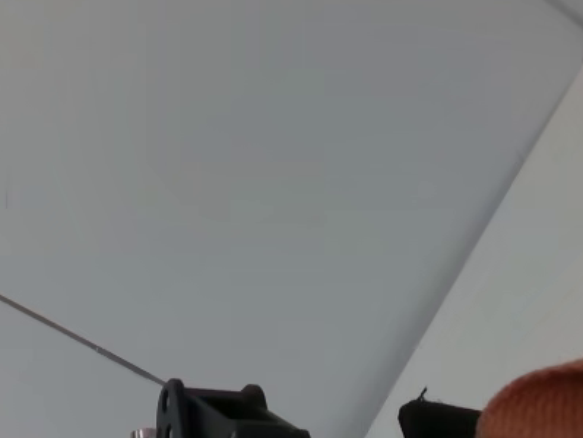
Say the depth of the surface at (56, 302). approx. 0.623 m
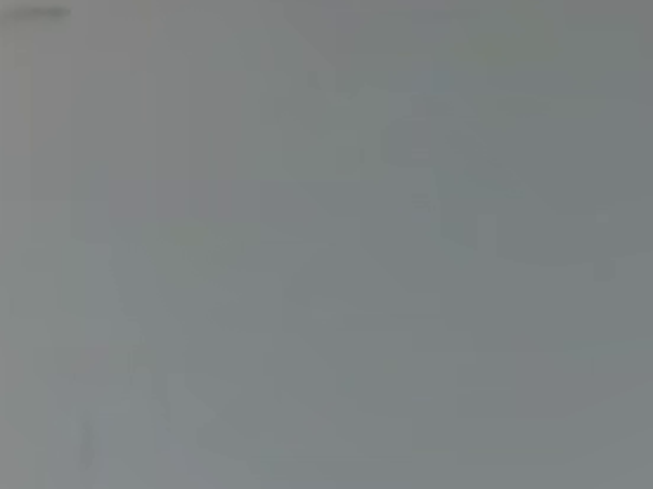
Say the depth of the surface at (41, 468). approx. 0.659 m
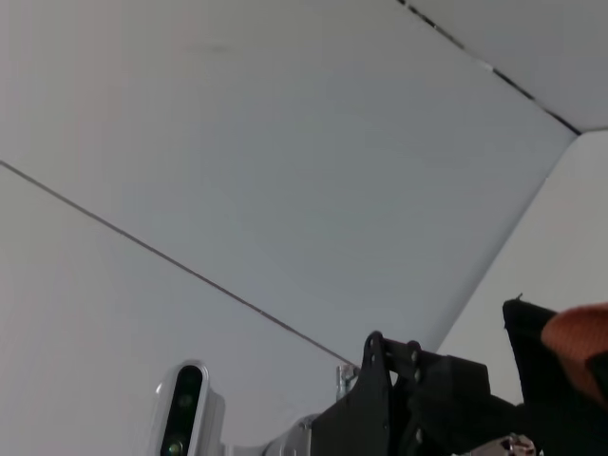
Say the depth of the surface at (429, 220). approx. 0.712 m
